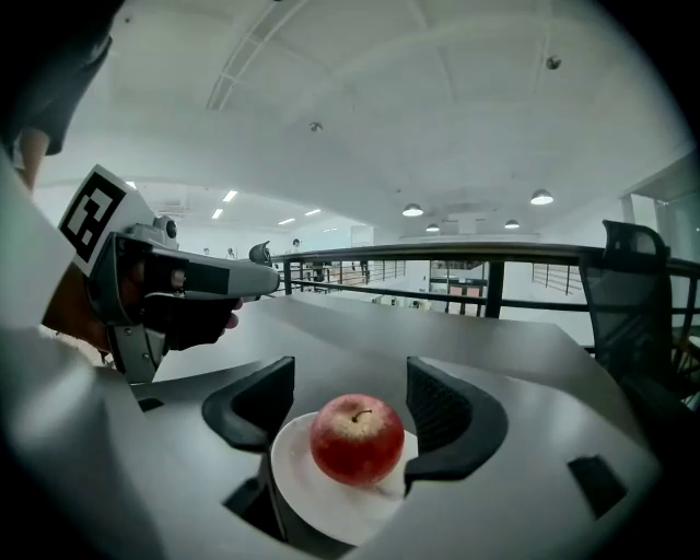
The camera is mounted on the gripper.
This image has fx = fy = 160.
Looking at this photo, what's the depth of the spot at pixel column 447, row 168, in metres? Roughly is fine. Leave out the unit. 3.4
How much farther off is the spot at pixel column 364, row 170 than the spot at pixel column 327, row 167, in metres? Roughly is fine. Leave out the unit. 0.6
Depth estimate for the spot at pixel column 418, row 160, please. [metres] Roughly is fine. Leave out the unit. 3.3
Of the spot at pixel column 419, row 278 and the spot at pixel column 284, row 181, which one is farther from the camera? spot at pixel column 419, row 278
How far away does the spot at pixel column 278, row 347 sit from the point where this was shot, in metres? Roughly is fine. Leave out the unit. 0.4
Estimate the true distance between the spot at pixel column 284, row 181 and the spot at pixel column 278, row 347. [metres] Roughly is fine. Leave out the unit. 3.4
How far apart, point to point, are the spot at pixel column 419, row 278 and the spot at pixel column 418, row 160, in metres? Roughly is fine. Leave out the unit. 4.8
